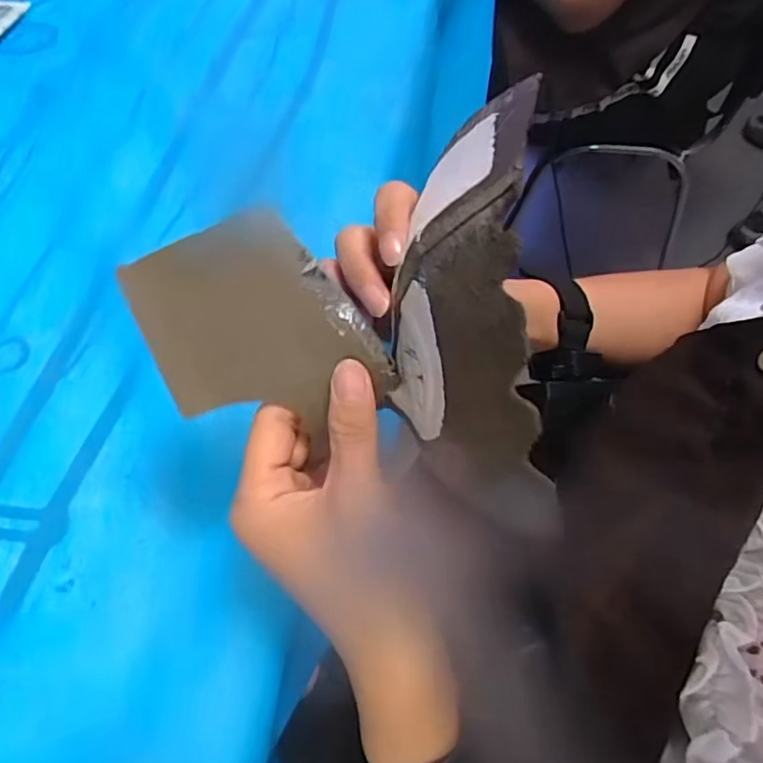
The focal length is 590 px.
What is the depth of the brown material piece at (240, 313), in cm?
25.8
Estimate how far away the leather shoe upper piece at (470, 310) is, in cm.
23.9
